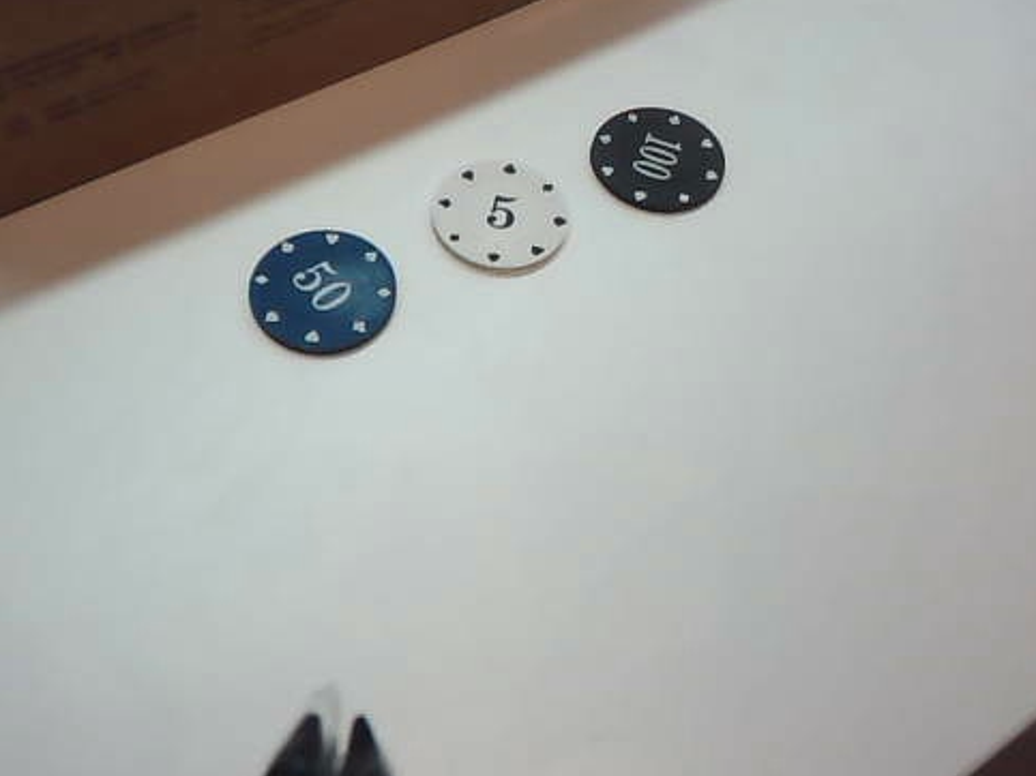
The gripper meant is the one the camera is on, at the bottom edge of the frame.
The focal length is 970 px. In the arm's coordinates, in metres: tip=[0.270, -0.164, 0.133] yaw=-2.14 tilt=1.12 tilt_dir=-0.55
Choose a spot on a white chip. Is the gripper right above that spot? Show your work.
White chip: at (498, 215)
Where the gripper would land: below the image
Offset right in the image: about 0.023 m
Offset up in the image: about 0.166 m
Image right, in the arm's axes = (cos(yaw), sin(yaw)) = (cos(-2.14), sin(-2.14)) = (-0.539, -0.842)
Image up, in the arm's axes = (-sin(yaw), cos(yaw)) = (0.842, -0.539)
Move = offset right * image right + offset up * image up = 0.023 * (-0.539, -0.842) + 0.166 * (0.842, -0.539) = (0.127, -0.109) m
Target = tip + move = (0.270, -0.164) + (0.127, -0.109) = (0.397, -0.273) m
Length of the move = sqrt(0.127^2 + (-0.109)^2) = 0.167 m
Lined up (within 0.02 m)? 0.167 >= 0.02, so no
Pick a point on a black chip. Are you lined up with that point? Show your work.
Black chip: at (655, 157)
Where the gripper would land: below the image
Offset right in the image: about 0.069 m
Offset up in the image: about 0.189 m
Image right, in the arm's axes = (cos(yaw), sin(yaw)) = (cos(-2.14), sin(-2.14)) = (-0.539, -0.842)
Image up, in the arm's axes = (-sin(yaw), cos(yaw)) = (0.842, -0.539)
Move = offset right * image right + offset up * image up = 0.069 * (-0.539, -0.842) + 0.189 * (0.842, -0.539) = (0.122, -0.160) m
Target = tip + move = (0.270, -0.164) + (0.122, -0.160) = (0.392, -0.324) m
Length of the move = sqrt(0.122^2 + (-0.160)^2) = 0.201 m
Lined up (within 0.02 m)? 0.201 >= 0.02, so no
